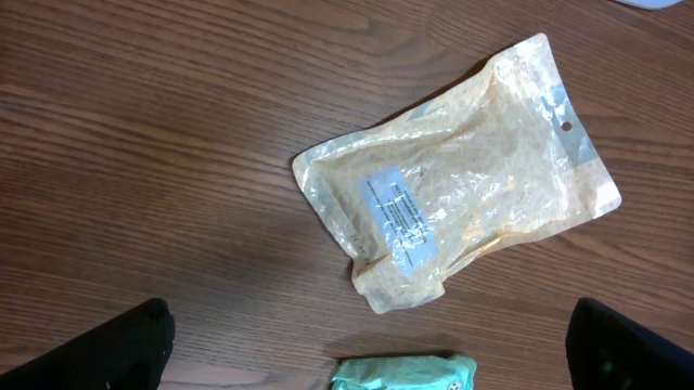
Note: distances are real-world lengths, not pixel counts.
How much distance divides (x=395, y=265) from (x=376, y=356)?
8.9 cm

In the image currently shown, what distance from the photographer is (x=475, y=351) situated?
30.9 centimetres

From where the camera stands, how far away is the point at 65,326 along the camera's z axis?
23.8cm

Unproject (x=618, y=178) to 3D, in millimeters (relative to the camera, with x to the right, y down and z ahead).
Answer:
(258, -17, 333)

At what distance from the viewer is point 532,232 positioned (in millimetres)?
291

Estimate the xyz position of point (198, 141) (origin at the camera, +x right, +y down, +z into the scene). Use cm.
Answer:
(-10.6, -3.9, 25.0)

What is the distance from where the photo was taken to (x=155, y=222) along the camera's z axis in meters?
0.247

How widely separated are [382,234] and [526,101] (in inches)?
6.40

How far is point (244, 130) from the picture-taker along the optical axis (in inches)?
10.08

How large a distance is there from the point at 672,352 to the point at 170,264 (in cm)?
26.5

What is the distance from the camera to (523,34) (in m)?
0.302

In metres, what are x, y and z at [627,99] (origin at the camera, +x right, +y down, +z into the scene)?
(0.265, -0.092, 0.330)

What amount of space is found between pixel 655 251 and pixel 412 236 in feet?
0.914

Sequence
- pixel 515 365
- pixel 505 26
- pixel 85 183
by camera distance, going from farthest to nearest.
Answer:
1. pixel 515 365
2. pixel 505 26
3. pixel 85 183

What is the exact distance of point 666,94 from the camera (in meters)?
0.340

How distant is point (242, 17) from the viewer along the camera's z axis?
251 millimetres

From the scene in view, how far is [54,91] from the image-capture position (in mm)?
228

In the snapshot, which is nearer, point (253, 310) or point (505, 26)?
point (253, 310)

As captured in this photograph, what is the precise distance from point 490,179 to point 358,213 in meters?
0.104

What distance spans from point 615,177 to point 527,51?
156 mm

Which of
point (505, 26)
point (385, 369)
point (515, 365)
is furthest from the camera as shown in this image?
point (515, 365)

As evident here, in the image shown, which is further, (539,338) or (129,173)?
(539,338)

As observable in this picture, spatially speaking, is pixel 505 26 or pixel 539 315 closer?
pixel 505 26
